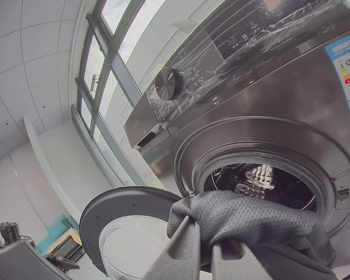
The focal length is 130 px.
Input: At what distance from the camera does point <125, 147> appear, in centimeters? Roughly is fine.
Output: 256
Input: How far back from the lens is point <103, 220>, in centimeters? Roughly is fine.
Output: 36
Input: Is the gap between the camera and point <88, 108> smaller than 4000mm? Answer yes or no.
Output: Yes.
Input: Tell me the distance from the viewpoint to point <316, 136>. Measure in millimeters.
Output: 118
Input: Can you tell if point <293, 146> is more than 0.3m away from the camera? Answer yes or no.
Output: No.
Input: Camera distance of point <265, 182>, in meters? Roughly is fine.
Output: 0.48
